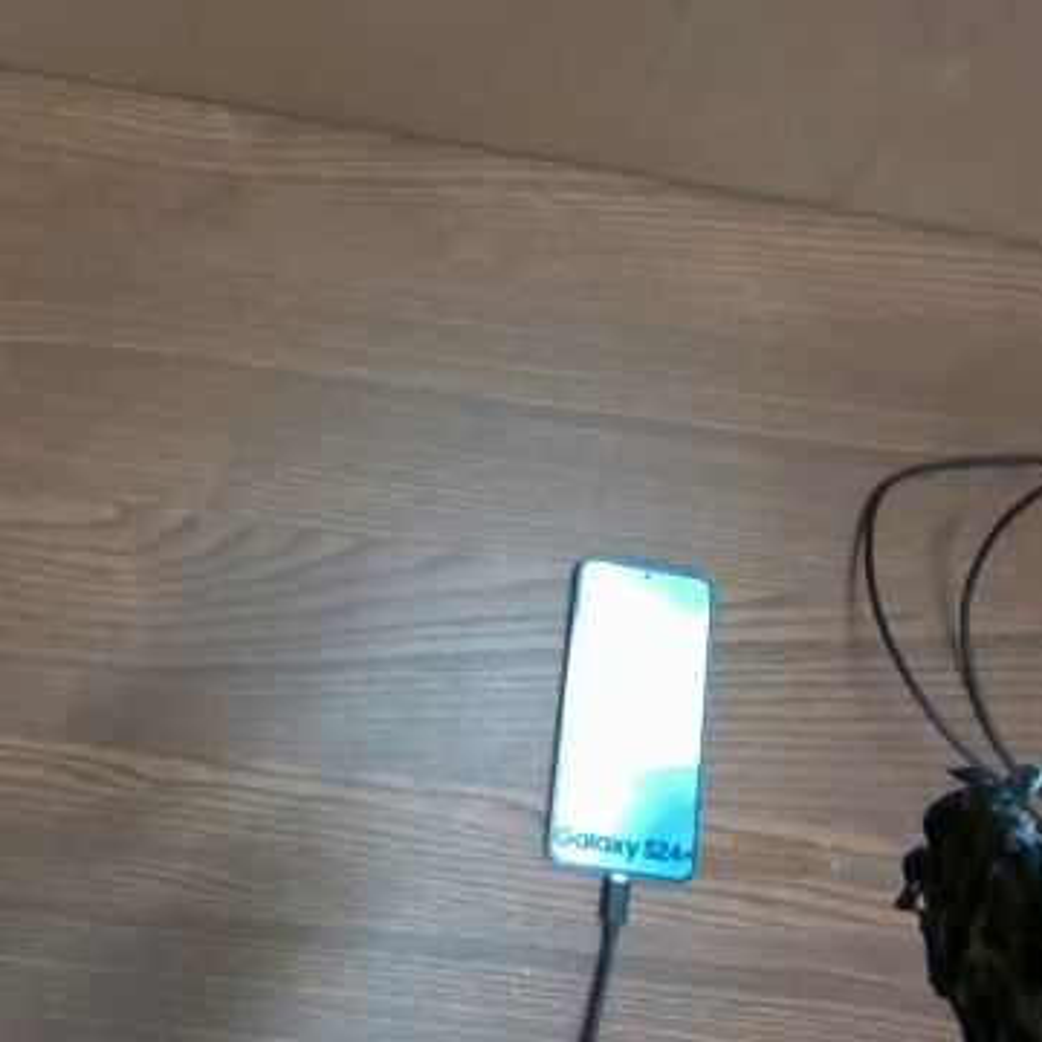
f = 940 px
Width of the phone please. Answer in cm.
7.5 centimeters
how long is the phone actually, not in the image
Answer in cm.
15.9 centimeters
